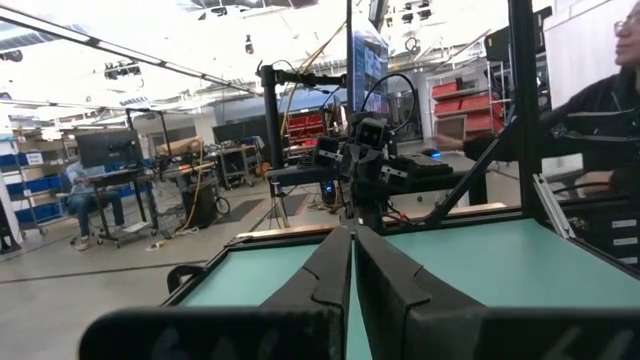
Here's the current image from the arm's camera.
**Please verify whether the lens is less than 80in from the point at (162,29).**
no

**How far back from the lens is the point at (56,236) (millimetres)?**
4862mm or so.

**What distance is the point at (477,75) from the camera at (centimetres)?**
Around 462.8cm.

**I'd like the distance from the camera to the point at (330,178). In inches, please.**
I'd say 46.2in.

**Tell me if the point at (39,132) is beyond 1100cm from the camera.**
no

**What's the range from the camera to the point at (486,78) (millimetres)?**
Its depth is about 4588mm.

